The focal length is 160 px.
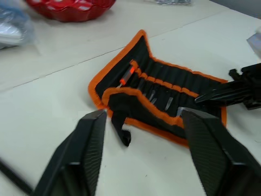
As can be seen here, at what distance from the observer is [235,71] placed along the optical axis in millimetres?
261

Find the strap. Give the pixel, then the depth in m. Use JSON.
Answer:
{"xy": [120, 130], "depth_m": 0.213}

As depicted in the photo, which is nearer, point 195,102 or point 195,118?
point 195,118

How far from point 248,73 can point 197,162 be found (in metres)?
0.21

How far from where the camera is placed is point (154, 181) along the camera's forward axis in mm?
179

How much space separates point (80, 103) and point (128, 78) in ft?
0.28

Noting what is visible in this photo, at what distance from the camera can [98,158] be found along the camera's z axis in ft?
0.25

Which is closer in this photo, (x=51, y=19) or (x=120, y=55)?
(x=120, y=55)

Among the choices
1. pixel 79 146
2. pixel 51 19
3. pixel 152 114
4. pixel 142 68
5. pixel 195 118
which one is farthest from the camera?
pixel 51 19

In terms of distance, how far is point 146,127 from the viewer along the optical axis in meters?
0.22

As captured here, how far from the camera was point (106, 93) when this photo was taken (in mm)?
213

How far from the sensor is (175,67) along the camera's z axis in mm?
306

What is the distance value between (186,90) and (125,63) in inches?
4.37

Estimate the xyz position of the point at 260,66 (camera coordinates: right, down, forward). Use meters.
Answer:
(0.183, -0.043, 0.223)

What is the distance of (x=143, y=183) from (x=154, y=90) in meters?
0.14

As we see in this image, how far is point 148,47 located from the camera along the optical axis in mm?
309

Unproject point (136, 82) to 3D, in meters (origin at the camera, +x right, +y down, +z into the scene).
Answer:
(0.011, -0.025, 0.272)

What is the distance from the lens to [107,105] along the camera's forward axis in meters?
0.23
